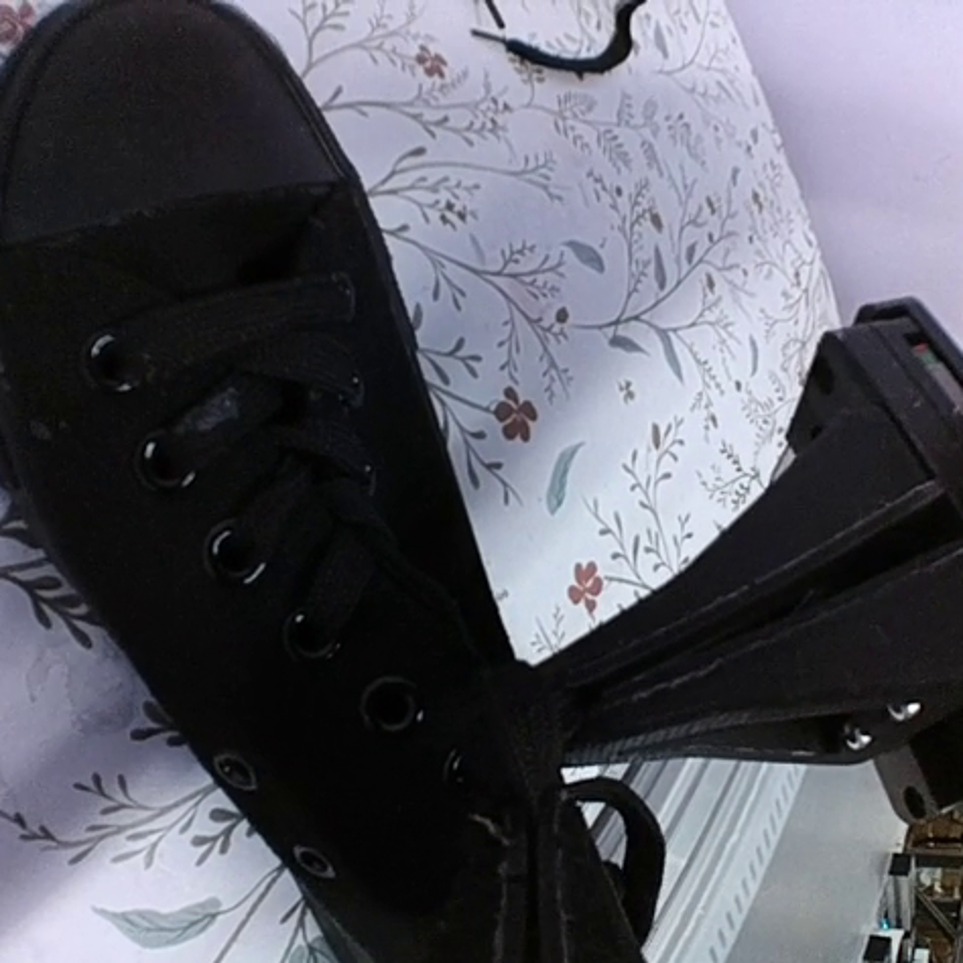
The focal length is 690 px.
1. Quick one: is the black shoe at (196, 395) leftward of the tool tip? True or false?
True
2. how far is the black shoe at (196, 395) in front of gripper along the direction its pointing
2.4 centimetres
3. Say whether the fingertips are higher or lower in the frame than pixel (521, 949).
Higher
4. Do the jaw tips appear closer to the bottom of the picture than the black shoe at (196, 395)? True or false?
True
